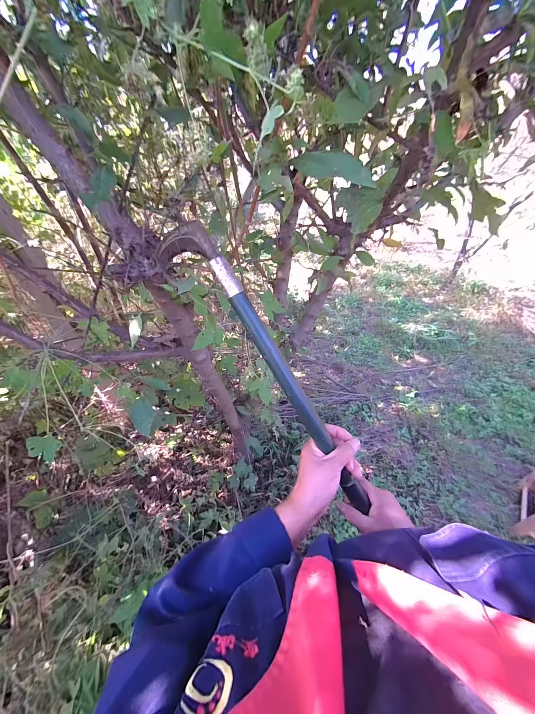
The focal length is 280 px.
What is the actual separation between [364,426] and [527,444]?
0.912m

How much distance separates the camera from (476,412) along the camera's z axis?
1.915m

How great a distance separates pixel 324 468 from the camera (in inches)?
14.56

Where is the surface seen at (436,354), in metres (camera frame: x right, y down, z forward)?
(1.529, -0.027, 2.493)

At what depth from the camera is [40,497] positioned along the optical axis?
956 millimetres

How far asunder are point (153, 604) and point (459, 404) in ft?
7.484

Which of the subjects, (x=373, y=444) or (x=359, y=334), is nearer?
(x=373, y=444)

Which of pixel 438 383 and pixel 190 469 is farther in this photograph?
pixel 438 383

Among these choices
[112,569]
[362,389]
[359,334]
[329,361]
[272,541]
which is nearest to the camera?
[272,541]

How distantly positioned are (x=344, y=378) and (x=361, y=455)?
2.369 ft

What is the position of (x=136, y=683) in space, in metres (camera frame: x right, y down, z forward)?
(-0.101, 0.251, 0.213)

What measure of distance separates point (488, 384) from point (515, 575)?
8.142ft

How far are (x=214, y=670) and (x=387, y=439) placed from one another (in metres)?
1.825

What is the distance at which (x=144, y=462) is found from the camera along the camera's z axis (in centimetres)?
159.6

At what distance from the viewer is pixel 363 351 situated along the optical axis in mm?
2582

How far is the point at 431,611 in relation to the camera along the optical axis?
175mm

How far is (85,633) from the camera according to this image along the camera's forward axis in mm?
682

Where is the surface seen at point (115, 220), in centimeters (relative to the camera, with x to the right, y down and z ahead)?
(-27.0, -24.2, 49.1)

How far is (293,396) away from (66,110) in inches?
19.85

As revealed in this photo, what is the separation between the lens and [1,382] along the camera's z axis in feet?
3.741

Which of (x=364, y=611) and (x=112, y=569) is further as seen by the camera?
(x=112, y=569)

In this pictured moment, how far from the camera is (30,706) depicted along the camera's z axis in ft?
2.172

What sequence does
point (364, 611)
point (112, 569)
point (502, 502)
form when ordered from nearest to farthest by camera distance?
point (364, 611) → point (112, 569) → point (502, 502)
